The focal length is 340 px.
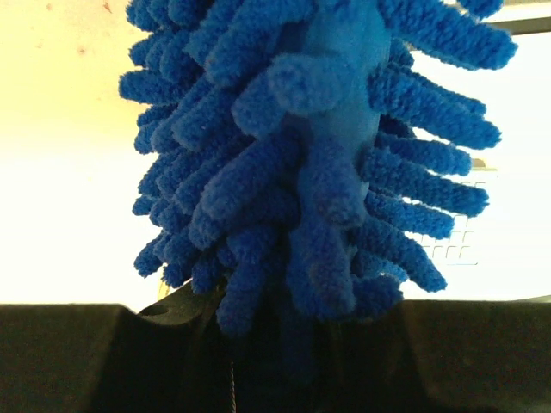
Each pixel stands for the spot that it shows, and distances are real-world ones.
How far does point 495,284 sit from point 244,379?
0.289 m

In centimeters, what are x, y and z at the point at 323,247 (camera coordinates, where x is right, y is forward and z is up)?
(0.9, 6.5, -0.8)

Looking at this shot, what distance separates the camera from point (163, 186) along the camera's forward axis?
0.082 meters

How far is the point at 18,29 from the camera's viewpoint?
0.231 meters

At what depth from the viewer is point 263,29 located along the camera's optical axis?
61mm

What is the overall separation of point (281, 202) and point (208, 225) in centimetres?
1.6

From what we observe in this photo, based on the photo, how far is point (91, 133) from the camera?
25.4cm

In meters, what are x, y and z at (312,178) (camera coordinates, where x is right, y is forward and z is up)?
(0.007, 0.065, 0.005)

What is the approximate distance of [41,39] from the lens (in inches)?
9.15

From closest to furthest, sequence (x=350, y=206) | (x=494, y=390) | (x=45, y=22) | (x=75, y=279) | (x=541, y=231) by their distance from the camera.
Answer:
(x=494, y=390)
(x=350, y=206)
(x=45, y=22)
(x=541, y=231)
(x=75, y=279)

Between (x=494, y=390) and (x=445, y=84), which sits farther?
(x=445, y=84)

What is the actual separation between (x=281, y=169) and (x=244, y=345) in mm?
39

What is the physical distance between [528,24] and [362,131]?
8.98 inches

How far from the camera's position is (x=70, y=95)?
24.5 cm

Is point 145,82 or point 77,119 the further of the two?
point 77,119

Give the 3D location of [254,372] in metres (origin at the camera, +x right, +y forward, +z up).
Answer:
(-0.005, 0.079, -0.039)

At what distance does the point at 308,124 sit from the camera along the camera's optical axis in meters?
0.064

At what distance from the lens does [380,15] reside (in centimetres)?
6.5

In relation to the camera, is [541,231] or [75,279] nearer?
[541,231]

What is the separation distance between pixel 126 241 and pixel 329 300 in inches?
10.22

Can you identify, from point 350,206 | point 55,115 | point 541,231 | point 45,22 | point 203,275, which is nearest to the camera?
point 350,206

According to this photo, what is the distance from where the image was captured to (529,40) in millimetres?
220

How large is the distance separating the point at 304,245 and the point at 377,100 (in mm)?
33
